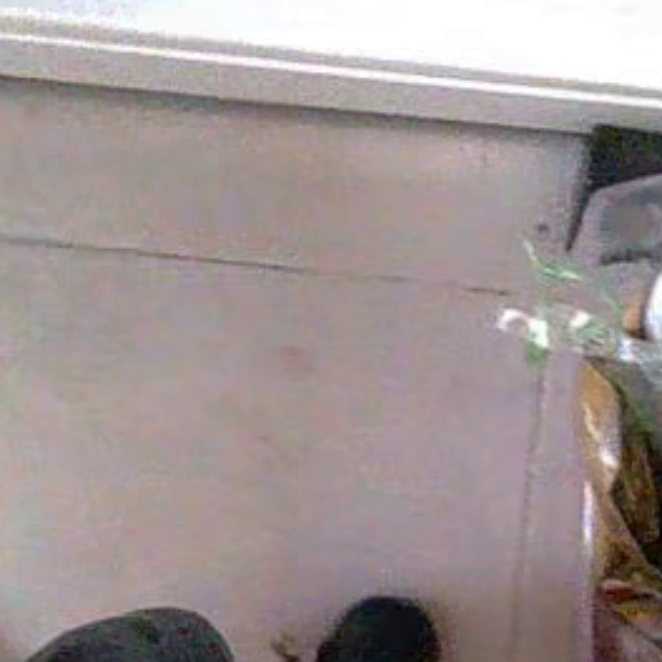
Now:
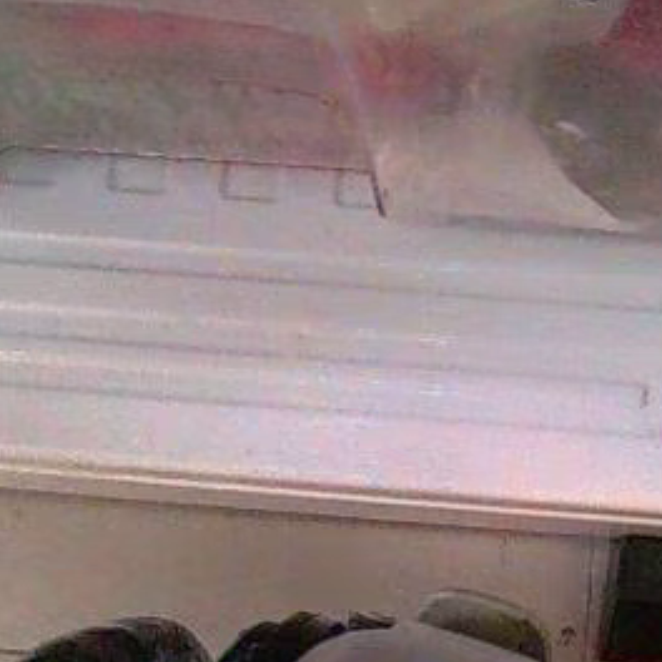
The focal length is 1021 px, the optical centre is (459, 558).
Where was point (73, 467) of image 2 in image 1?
[101, 20]
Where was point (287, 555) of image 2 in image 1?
[283, 147]
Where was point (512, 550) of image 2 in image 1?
[483, 144]
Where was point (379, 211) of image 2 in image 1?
out of view
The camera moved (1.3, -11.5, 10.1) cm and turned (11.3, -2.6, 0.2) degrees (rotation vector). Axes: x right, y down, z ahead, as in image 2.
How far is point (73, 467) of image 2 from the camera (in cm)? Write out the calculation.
Match in image 1: (101, 20)
Lens distortion: small
Without the rotation = (101, 20) rotated by (-11.3, 2.6, -0.2) degrees = (176, 262)
Parallax in y = 262 − 467 = -205 px
Pixels from centre = 262 − 558 = -296 px
Depth = (focal length × move down − pixels from centre × move ahead) ÷ parallax = (1021 × (-11.5) − (-296) × 10.1) ÷ (-205) = (-11741.5 − (-2989.6)) ÷ (-205) = -8751.9 ÷ (-205) = 42.7 cm
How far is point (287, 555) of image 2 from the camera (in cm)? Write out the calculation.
Match in image 1: (283, 147)
Lens distortion: small
Without the rotation = (283, 147) rotated by (-11.3, 2.6, -0.2) degrees = (338, 369)
Parallax in y = 369 − 555 = -186 px
Pixels from centre = 369 − 558 = -189 px
Depth = (focal length × move down − pixels from centre × move ahead) ÷ parallax = (1021 × (-11.5) − (-189) × 10.1) ÷ (-186) = (-11741.5 − (-1908.9)) ÷ (-186) = -9832.6 ÷ (-186) = 52.9 cm
